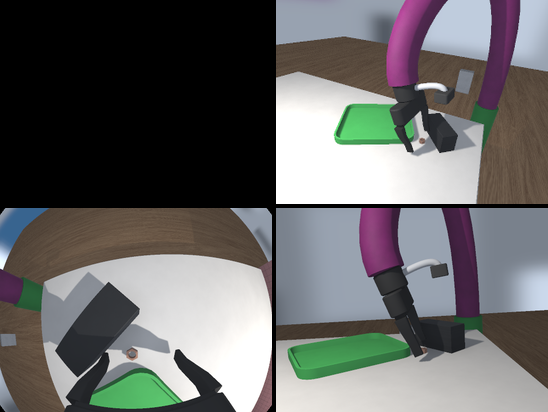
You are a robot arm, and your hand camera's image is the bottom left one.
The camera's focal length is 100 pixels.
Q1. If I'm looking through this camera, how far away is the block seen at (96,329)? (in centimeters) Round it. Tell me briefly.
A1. Estimated at 10 cm.

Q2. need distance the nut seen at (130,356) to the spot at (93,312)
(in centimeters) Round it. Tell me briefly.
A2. roughly 9 cm

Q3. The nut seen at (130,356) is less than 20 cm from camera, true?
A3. Yes.

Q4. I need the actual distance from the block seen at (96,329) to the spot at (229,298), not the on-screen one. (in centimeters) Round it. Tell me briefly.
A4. Straight line: 25 cm.

